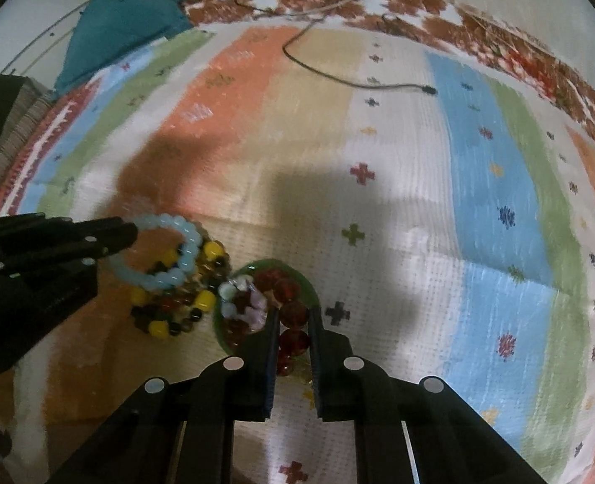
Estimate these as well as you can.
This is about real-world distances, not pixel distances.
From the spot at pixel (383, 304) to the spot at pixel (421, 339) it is 3.5 centimeters.
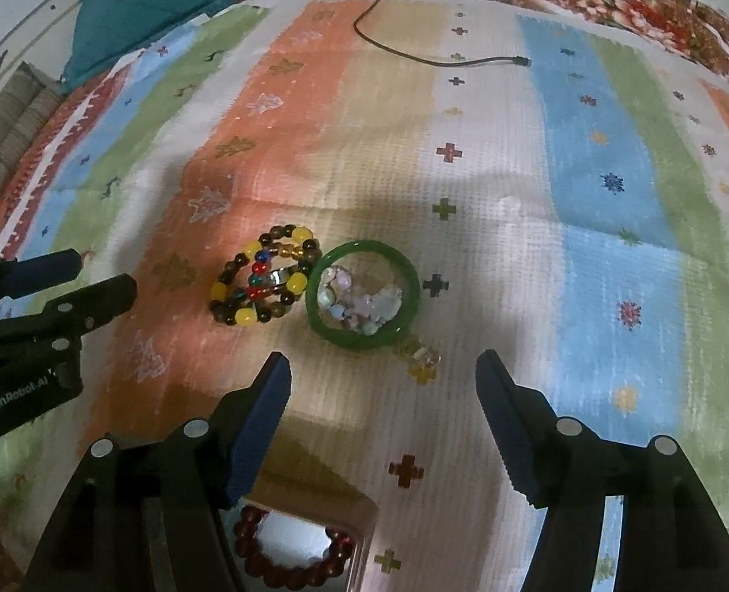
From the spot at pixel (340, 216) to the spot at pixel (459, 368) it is 13.1 centimeters.
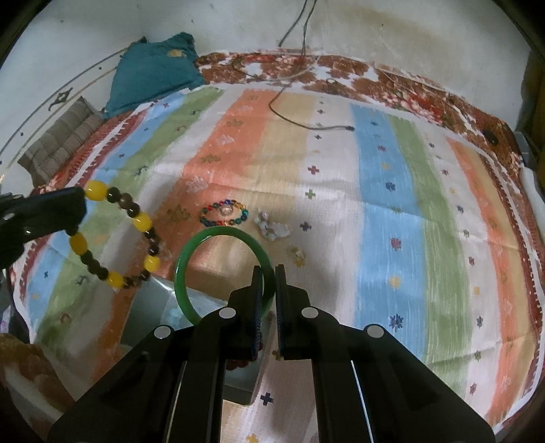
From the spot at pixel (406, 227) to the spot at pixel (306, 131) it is 27.9 centimeters.
